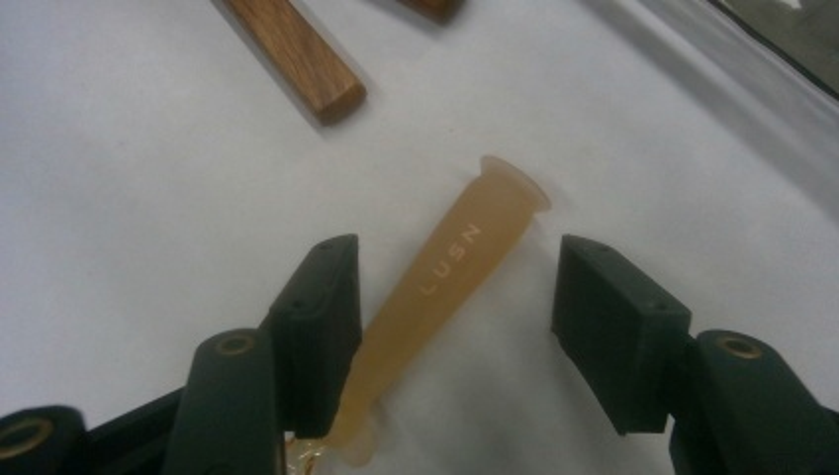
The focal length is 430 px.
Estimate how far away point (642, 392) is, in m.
0.068
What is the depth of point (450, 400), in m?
0.109
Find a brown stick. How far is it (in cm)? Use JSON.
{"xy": [321, 78], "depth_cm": 11.7}
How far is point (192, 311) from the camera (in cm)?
11.9
